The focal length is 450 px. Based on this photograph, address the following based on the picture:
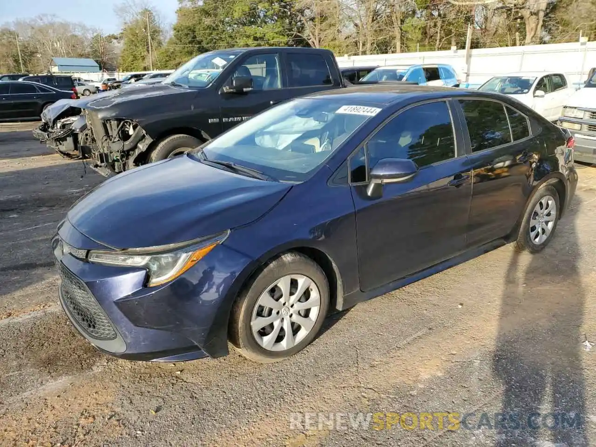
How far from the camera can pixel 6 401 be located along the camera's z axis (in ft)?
8.34

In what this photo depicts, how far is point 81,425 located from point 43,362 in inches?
27.5

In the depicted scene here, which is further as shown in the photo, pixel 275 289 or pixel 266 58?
pixel 266 58

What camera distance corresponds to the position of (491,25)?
123ft

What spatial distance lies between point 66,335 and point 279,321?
61.2 inches

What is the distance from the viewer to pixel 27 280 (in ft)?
13.0

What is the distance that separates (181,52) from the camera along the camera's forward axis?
6053 centimetres

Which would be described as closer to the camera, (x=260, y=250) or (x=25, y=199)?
(x=260, y=250)

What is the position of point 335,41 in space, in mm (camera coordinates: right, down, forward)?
(3618, -17334, 43125)

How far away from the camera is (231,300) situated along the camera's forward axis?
253 cm

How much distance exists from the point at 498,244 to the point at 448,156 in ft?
3.75

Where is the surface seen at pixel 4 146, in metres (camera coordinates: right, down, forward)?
(-7.65, -2.01, 11.79)

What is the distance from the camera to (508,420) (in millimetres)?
2414

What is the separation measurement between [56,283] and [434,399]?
3.18 m

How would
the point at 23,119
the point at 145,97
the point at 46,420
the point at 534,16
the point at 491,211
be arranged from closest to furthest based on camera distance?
the point at 46,420
the point at 491,211
the point at 145,97
the point at 23,119
the point at 534,16

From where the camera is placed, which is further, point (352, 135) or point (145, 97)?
point (145, 97)

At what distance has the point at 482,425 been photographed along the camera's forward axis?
7.82 ft

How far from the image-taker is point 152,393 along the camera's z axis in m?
2.63

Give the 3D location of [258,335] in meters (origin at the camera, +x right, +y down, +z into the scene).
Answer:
(-0.24, 0.68, 2.75)

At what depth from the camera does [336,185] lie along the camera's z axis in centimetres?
294

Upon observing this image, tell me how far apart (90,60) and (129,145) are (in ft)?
271

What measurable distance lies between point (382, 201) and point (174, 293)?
151 cm

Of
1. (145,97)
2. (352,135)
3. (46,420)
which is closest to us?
(46,420)
